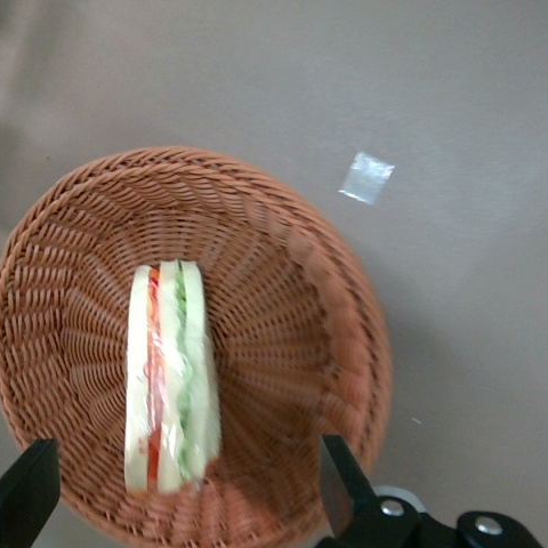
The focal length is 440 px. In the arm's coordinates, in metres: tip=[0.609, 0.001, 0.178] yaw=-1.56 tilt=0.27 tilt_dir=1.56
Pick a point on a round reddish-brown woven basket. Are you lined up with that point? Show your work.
Round reddish-brown woven basket: pixel (298, 330)
Where the gripper would land: (263, 315)
Error right in the image ≈ 0.026 m
Error up in the image ≈ -0.010 m
Image right, in the arm's axes = (cos(yaw), sin(yaw)) = (cos(-1.56), sin(-1.56)) = (0.011, -1.000)
Image up, in the arm's axes = (-sin(yaw), cos(yaw)) = (1.000, 0.011)
Move = error right * image right + error up * image up = 0.026 * (0.011, -1.000) + (-0.010) * (1.000, 0.011) = (-0.010, -0.026) m
Goal = tip + move = (0.609, 0.001) + (-0.010, -0.026) = (0.599, -0.025) m
Distance to move = sqrt((-0.010)^2 + (-0.026)^2) = 0.028 m
Lined up (within 0.02 m)? 0.028 >= 0.02, so no
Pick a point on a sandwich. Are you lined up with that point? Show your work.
Sandwich: pixel (174, 417)
Where the gripper would land: (263, 315)
Error right in the image ≈ -0.034 m
Error up in the image ≈ -0.039 m
Image right, in the arm's axes = (cos(yaw), sin(yaw)) = (cos(-1.56), sin(-1.56)) = (0.011, -1.000)
Image up, in the arm's axes = (-sin(yaw), cos(yaw)) = (1.000, 0.011)
Move = error right * image right + error up * image up = -0.034 * (0.011, -1.000) + (-0.039) * (1.000, 0.011) = (-0.039, 0.034) m
Goal = tip + move = (0.609, 0.001) + (-0.039, 0.034) = (0.570, 0.035) m
Distance to move = sqrt((-0.039)^2 + 0.034^2) = 0.052 m
Lined up (within 0.02 m)? 0.052 >= 0.02, so no
